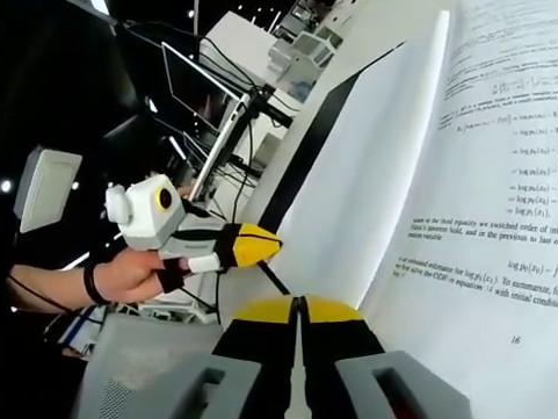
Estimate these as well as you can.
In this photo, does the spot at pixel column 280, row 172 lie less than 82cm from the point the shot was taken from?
Yep
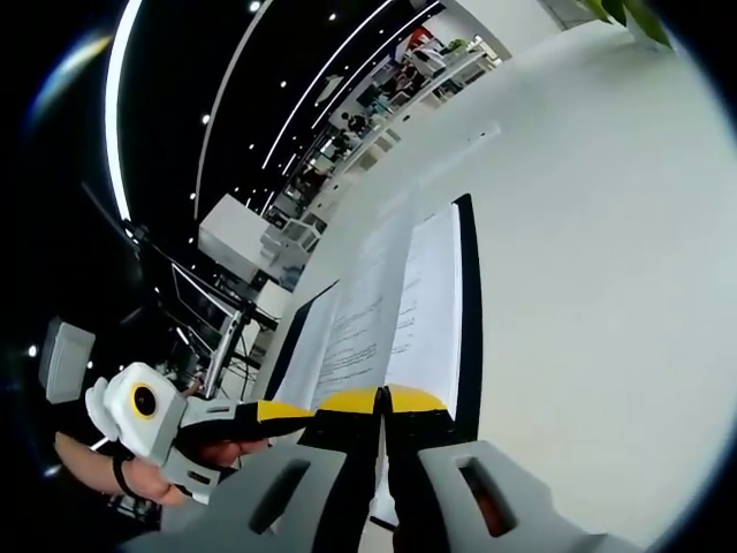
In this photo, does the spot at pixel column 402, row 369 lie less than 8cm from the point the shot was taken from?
Nope
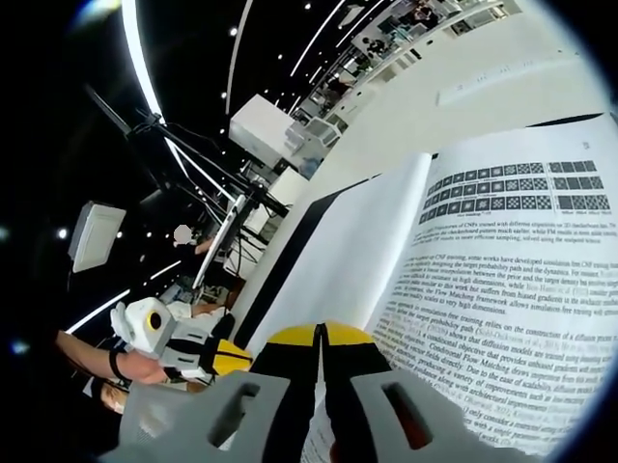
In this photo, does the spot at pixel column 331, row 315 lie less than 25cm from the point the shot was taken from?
Yep
